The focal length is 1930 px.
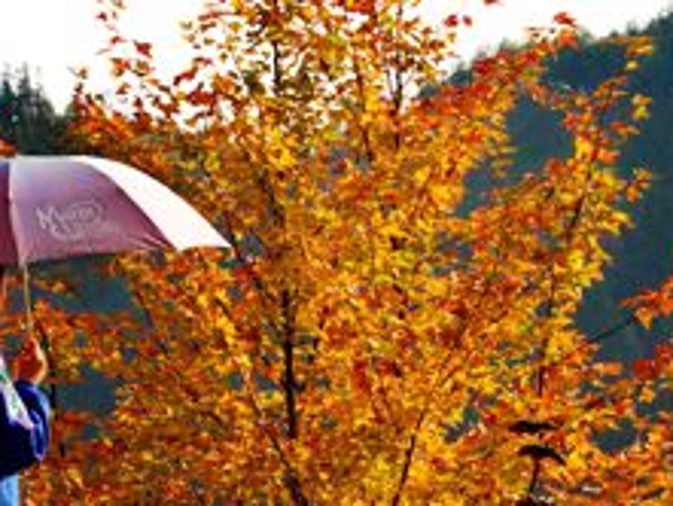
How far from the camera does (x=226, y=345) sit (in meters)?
7.32

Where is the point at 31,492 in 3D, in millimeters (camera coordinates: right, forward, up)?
(-1279, 8127, -1005)

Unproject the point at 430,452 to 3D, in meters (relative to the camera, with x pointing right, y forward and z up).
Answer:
(0.34, 6.86, -0.71)

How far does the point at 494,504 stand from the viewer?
7.15 meters

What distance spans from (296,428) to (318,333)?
45 cm

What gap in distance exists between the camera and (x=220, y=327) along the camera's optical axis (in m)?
7.30

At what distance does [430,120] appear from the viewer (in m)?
8.10

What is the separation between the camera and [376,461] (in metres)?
6.72

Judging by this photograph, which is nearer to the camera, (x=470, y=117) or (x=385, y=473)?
(x=385, y=473)

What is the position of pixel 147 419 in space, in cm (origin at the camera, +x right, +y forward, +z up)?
(-73, 748, -64)

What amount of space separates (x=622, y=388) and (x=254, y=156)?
67.6 inches

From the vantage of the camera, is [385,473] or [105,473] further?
[105,473]

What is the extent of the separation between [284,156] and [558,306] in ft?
4.19

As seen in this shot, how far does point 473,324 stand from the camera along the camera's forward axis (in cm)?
715

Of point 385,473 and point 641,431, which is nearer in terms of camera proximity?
point 385,473

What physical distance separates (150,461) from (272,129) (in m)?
1.37

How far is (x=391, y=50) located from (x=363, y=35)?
0.17 m

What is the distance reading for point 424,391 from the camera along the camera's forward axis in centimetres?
681

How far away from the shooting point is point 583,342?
7.72 m

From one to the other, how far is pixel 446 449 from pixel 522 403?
363 millimetres

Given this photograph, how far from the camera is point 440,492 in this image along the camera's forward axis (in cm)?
690
